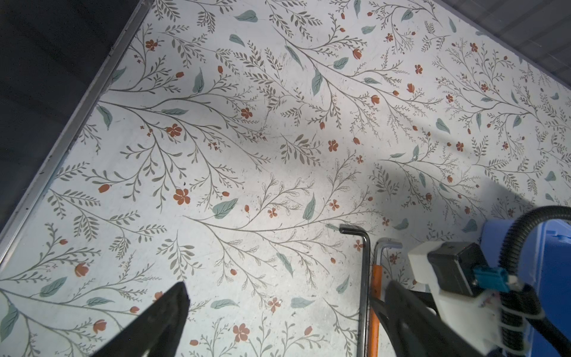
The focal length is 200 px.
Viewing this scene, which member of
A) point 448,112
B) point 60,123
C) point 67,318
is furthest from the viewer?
point 448,112

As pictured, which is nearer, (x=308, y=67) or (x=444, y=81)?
(x=308, y=67)

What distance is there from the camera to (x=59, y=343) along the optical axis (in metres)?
0.198

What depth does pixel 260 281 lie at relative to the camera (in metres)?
0.244

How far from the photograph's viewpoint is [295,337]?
24.5 centimetres

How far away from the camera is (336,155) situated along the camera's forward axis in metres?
0.290

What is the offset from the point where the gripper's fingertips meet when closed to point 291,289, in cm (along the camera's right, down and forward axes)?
(0.7, 7.8, 15.7)

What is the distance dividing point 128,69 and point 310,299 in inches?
13.61

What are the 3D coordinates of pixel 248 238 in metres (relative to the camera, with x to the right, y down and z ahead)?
(-0.046, 0.069, 0.248)

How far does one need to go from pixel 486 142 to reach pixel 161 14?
0.548 metres

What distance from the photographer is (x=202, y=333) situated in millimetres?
224

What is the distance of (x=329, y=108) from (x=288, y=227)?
0.171 meters

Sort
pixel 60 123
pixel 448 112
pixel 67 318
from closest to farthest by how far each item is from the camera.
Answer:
pixel 67 318
pixel 60 123
pixel 448 112

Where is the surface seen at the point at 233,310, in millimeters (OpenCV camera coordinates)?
(-62, 144, 234)

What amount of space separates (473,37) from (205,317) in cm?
62.3

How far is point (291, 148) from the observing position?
27.6cm

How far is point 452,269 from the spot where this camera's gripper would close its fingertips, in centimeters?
15.1

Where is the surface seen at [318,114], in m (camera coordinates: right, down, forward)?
(0.047, -0.087, 0.292)

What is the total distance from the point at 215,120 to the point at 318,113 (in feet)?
0.470

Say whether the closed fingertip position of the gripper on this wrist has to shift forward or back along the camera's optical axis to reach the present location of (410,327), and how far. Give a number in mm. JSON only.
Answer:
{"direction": "back", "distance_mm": 18}

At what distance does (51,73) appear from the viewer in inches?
8.84

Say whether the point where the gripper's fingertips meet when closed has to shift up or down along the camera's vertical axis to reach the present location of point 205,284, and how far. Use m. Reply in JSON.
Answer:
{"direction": "down", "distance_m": 0.064}

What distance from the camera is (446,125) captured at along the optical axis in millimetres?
343

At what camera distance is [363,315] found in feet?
0.870

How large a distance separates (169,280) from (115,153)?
0.485ft

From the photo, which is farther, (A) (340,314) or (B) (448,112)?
(B) (448,112)

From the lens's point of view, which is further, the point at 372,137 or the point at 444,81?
the point at 444,81
